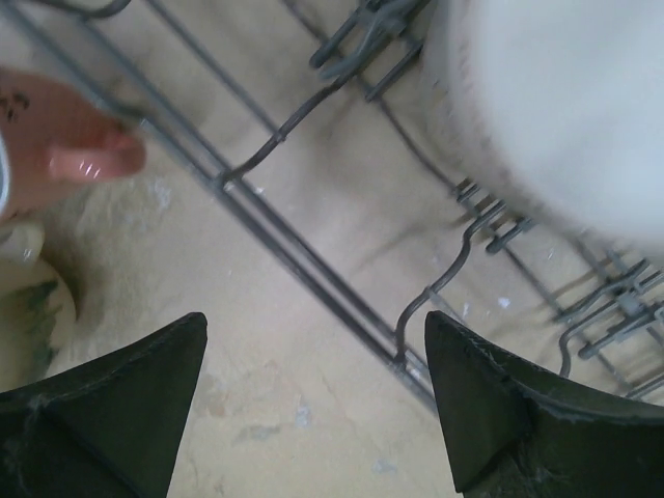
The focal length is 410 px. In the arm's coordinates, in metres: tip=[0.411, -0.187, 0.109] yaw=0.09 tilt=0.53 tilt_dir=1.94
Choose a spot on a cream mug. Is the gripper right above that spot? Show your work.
Cream mug: at (37, 311)
Going straight down, the gripper lands at: (346, 246)
Error right in the image ≈ -0.164 m
Error up in the image ≈ -0.031 m
Image right, in the arm's axes = (cos(yaw), sin(yaw)) = (cos(0.09), sin(0.09)) = (0.996, 0.090)
Image up, in the arm's axes = (-sin(yaw), cos(yaw)) = (-0.090, 0.996)
Move = error right * image right + error up * image up = -0.164 * (0.996, 0.090) + (-0.031) * (-0.090, 0.996) = (-0.161, -0.046) m
Goal = tip + move = (0.411, -0.187) + (-0.161, -0.046) = (0.250, -0.233) m
Distance to move = sqrt((-0.161)^2 + (-0.046)^2) = 0.167 m
Lined up (within 0.02 m)? 0.167 >= 0.02, so no
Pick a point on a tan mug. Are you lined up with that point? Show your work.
Tan mug: at (60, 145)
Going straight down, the gripper lands at: (346, 246)
Error right in the image ≈ -0.109 m
Error up in the image ≈ 0.060 m
Image right, in the arm's axes = (cos(yaw), sin(yaw)) = (cos(0.09), sin(0.09)) = (0.996, 0.090)
Image up, in the arm's axes = (-sin(yaw), cos(yaw)) = (-0.090, 0.996)
Move = error right * image right + error up * image up = -0.109 * (0.996, 0.090) + 0.060 * (-0.090, 0.996) = (-0.114, 0.050) m
Goal = tip + move = (0.411, -0.187) + (-0.114, 0.050) = (0.297, -0.137) m
Distance to move = sqrt((-0.114)^2 + 0.050^2) = 0.124 m
Lined up (within 0.02 m)? 0.124 >= 0.02, so no
